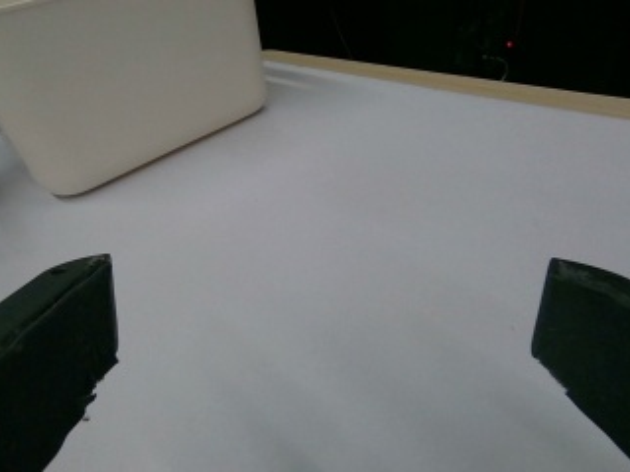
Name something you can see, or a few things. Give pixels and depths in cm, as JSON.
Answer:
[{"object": "bin", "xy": [109, 79], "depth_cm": 32.2}]

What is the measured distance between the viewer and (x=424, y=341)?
202 mm

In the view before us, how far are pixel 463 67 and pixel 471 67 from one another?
1.41 inches

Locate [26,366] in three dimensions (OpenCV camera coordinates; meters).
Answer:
(-0.042, 0.019, 0.059)

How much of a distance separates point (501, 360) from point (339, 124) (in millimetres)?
263

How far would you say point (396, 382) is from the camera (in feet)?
0.614

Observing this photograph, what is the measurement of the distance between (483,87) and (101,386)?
45.7 centimetres

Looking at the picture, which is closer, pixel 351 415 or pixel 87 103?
pixel 351 415

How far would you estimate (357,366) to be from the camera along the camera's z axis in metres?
0.195

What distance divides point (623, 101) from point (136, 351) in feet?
1.459

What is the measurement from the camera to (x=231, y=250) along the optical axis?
0.271 meters

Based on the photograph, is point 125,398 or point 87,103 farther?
point 87,103

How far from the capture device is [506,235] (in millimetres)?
251

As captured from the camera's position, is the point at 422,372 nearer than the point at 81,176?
Yes

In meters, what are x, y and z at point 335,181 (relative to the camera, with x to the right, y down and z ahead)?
(0.015, -0.040, 0.318)

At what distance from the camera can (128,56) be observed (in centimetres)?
32.5

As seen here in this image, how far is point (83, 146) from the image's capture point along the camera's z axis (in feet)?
1.081

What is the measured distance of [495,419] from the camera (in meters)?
0.170
